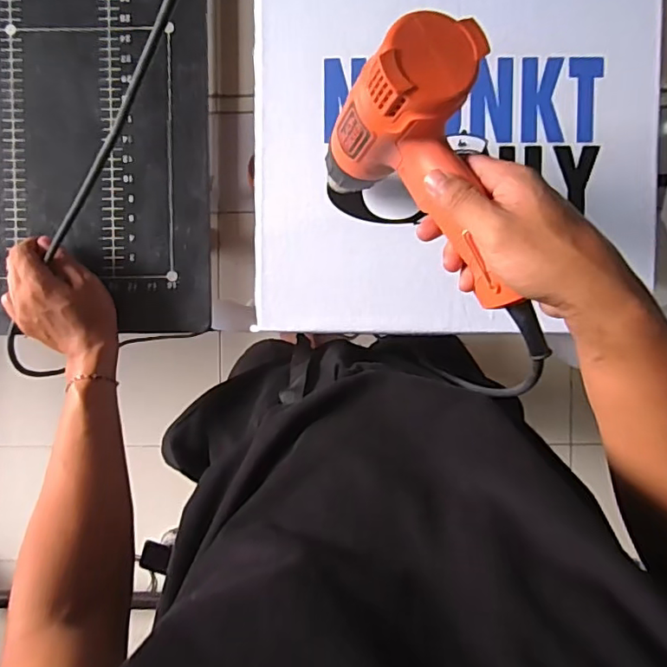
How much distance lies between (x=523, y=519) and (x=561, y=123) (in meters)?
0.423

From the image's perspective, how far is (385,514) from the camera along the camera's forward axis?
32.7 cm

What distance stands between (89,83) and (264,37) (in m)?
0.185

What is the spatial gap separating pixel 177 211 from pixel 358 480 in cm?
32.6

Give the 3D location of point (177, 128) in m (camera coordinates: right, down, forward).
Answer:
(-0.160, -0.210, 0.508)

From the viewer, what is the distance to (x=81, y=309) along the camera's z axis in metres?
0.476

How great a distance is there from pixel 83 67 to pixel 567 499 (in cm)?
55.0

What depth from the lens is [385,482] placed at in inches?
13.71

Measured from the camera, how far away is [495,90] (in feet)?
1.790

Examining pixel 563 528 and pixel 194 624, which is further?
pixel 563 528

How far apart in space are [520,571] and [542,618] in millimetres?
25

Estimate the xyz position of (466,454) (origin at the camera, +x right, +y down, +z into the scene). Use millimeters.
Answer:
(79, 71, 354)

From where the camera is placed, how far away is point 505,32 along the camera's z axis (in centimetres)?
53.2

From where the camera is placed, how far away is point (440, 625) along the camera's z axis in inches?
9.96

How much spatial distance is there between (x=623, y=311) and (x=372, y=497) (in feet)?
0.570

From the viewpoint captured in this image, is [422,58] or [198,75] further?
[198,75]

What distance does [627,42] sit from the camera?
0.538 metres

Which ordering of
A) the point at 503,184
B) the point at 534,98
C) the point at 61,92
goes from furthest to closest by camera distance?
the point at 534,98, the point at 61,92, the point at 503,184

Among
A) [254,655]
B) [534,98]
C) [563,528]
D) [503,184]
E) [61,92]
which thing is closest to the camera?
[254,655]

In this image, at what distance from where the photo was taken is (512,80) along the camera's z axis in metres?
0.545

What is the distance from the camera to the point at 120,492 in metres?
0.450

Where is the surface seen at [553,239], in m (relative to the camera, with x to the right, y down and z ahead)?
(0.116, -0.054, 0.302)

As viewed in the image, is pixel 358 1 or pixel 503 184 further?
pixel 358 1
